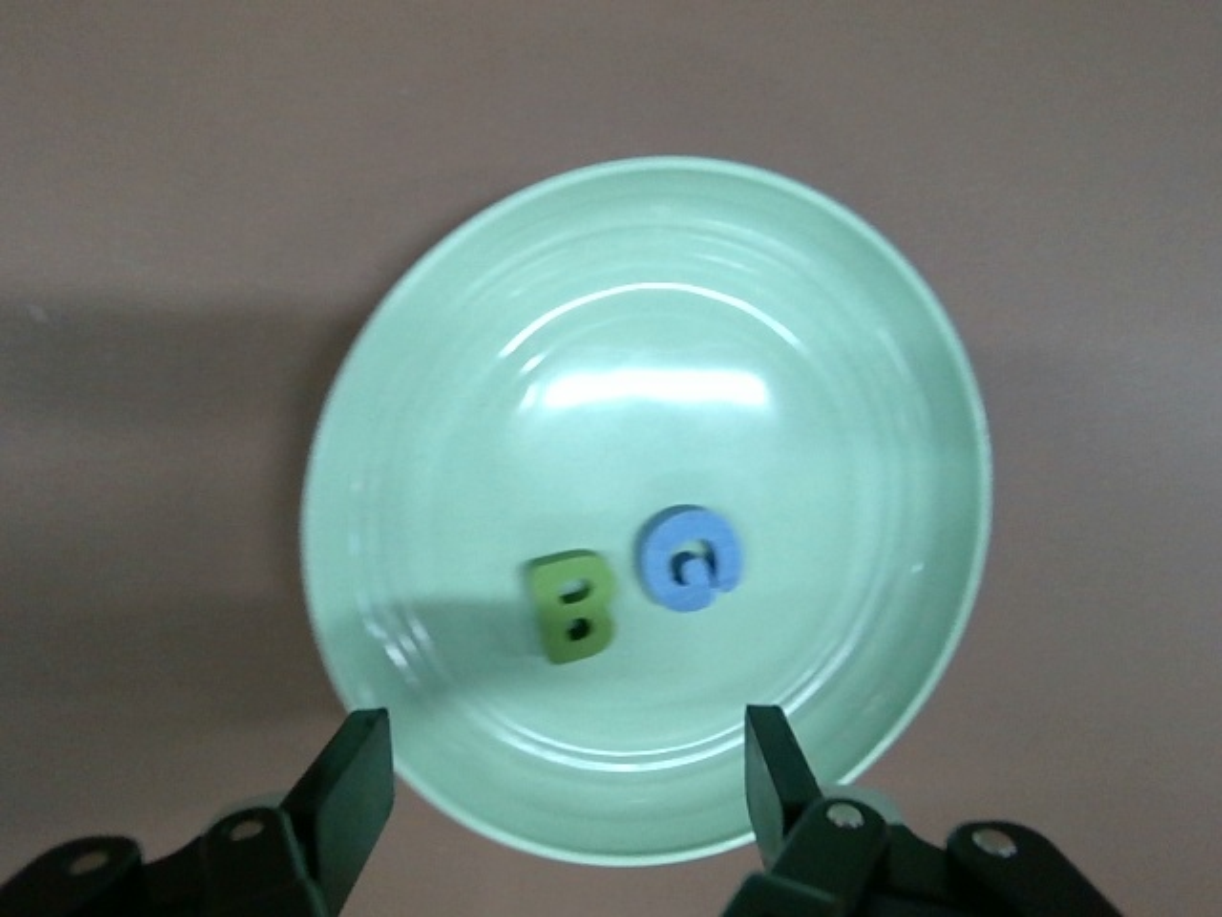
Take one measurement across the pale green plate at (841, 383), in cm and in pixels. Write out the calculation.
Actual size ~ 19.6 cm
Opposite edges: (437, 247), (858, 774)
Size in pixels = sqrt((858 - 437)**2 + (774 - 247)**2) = 675 px
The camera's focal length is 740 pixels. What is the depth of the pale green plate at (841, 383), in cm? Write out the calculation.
Distance from the camera = focal length * actual size / size in pixels = 740 * 19.6 / 675 = 21.5 cm
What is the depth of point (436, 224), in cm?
20.1
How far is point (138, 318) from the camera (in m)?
0.19
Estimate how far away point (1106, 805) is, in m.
0.29
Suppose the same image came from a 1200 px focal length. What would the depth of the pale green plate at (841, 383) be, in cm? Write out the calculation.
Distance from the camera = focal length * actual size / size in pixels = 1200 * 19.6 / 675 = 34.8 cm
